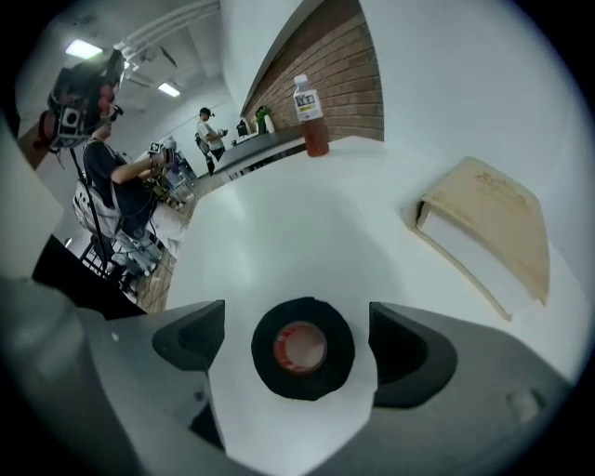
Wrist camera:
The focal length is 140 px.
Between the point at 358,250 and the white table near 280,224, the distance is 116 millimeters.
The depth offset of the white table near 280,224 relative to the point at 396,256 is 78 millimeters.
From the lens, the point at 261,222 is about 224 millimeters away.
